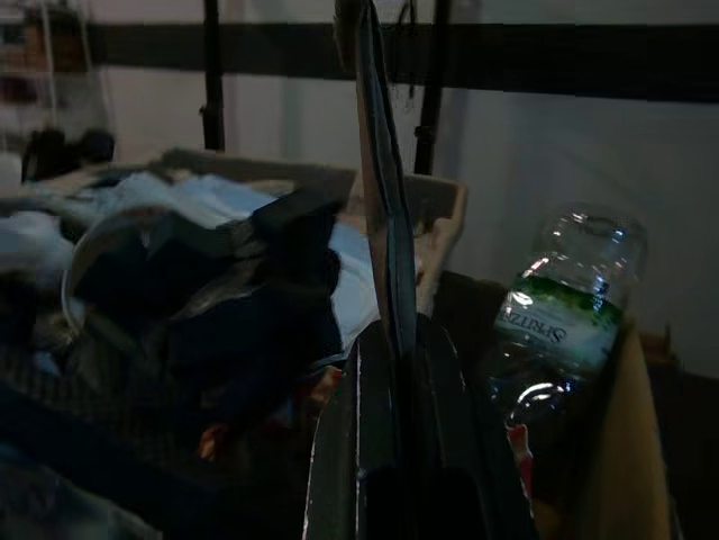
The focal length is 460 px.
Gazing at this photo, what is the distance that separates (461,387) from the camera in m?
0.076

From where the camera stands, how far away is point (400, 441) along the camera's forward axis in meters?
0.069

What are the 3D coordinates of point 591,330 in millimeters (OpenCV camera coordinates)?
(126, 36, 245)

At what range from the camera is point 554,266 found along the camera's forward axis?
0.880 ft

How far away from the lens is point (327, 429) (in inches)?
2.87

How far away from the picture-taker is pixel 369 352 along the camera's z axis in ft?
0.276

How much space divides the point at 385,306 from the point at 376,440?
0.027m

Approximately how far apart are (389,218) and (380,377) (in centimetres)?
3.0

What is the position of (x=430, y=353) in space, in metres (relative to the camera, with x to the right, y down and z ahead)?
(0.013, 0.017, 0.084)

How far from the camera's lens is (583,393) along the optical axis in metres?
0.244

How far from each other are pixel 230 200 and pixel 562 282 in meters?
0.238

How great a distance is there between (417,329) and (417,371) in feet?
0.035

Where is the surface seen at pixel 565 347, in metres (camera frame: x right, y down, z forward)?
(0.113, 0.045, 0.246)

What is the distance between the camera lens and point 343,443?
0.068 meters

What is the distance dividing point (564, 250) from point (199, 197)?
256 millimetres

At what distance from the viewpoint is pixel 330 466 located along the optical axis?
0.067 meters

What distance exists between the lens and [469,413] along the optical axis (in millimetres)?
71

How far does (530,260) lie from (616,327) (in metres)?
0.060
